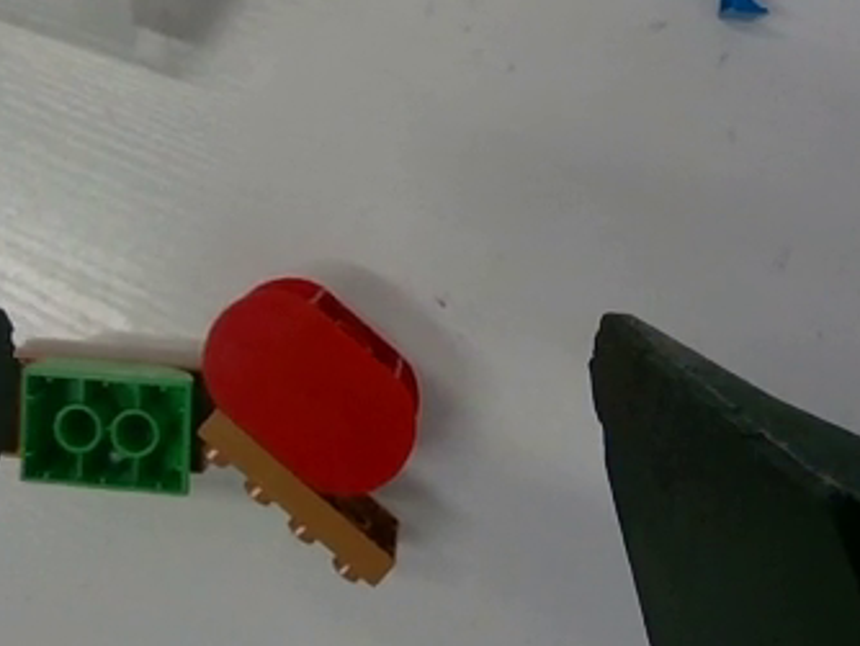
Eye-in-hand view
What direction, left or right, puts the gripper in line with the green brick located at x=104, y=425? Left.
Robot, how far forward along the tool axis is the green brick located at x=104, y=425 from your fingertips? Roughly is fine. 49 millimeters.
